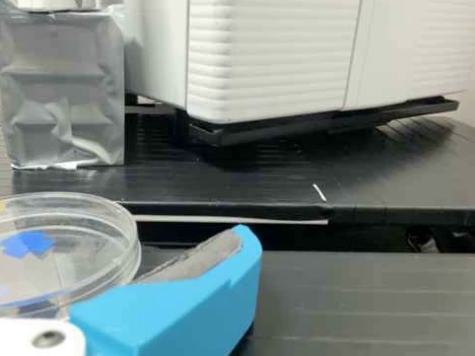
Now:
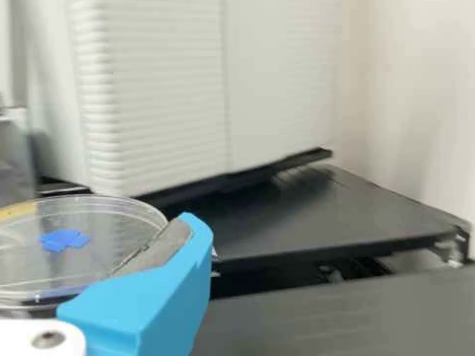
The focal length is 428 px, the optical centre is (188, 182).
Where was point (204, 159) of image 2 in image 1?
[319, 91]
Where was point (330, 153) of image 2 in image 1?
[457, 105]
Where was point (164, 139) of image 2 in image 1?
[279, 59]
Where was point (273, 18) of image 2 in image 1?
out of view
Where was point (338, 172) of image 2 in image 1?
[461, 127]
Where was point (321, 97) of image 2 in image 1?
[466, 34]
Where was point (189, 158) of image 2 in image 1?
[303, 87]
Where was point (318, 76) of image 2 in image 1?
[469, 7]
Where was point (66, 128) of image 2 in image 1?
[164, 37]
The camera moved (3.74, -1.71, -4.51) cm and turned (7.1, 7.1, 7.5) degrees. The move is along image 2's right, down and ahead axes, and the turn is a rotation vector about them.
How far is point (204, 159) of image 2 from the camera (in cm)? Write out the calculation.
In image 1: (319, 91)
Lens distortion: small
With the camera's turn undone = (319, 91) rotated by (-7.1, -7.1, -7.5) degrees = (252, 135)
Disparity in x = 252 - 204 = 48 px
Pixels from centre = 252 - 188 = 64 px
Depth = (focal length * move right - pixels from centre * move ahead) / disparity = (428 * 3.74 - 64 * (-4.51)) / 48 = (1600.72 - (-288.64)) / 48 = 1889.36 / 48 = 39.4 cm
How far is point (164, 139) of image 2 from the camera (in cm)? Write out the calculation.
In image 1: (279, 59)
Lens distortion: small
With the camera's turn undone = (279, 59) rotated by (-7.1, -7.1, -7.5) degrees = (210, 109)
Disparity in x = 210 - 164 = 46 px
Pixels from centre = 210 - 188 = 22 px
Depth = (focal length * move right - pixels from centre * move ahead) / disparity = (428 * 3.74 - 22 * (-4.51)) / 46 = (1600.72 - (-99.22)) / 46 = 1699.94 / 46 = 37.0 cm
